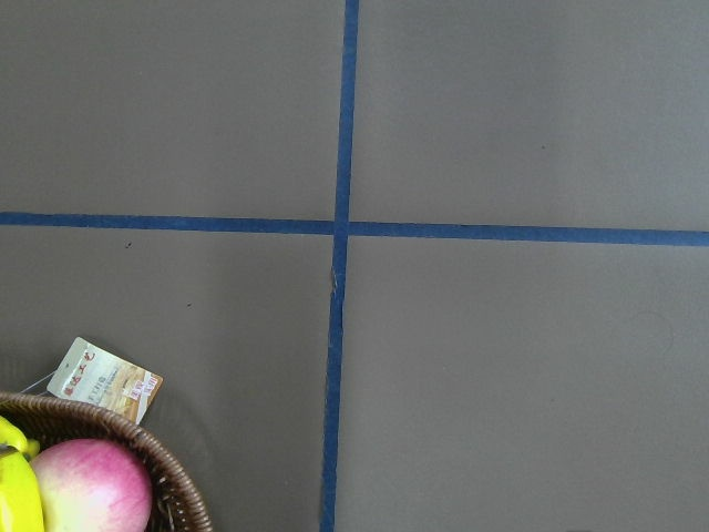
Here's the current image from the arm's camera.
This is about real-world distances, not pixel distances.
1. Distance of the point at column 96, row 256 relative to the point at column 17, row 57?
Approx. 17.4 centimetres
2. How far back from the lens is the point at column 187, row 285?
Approx. 37.7 centimetres
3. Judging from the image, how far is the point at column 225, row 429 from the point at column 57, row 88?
Approx. 29.2 centimetres
